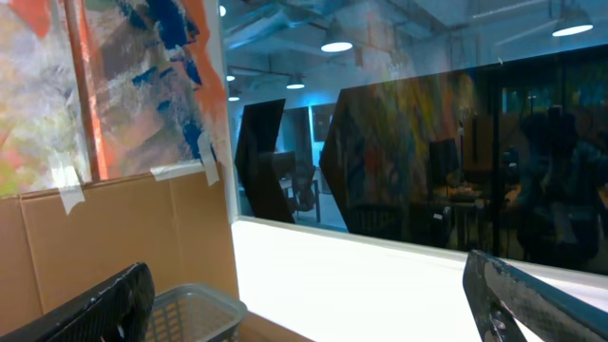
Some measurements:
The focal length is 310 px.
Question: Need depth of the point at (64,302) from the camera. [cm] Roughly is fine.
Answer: Depth: 77cm.

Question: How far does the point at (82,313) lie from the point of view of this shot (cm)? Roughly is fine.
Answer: It's about 7cm away.

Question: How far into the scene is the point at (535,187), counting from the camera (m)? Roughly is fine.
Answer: 0.67m from the camera.

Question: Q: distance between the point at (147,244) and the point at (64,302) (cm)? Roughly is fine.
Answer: Around 24cm.

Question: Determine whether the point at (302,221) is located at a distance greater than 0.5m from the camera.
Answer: Yes.

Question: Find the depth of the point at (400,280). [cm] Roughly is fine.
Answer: 80cm.

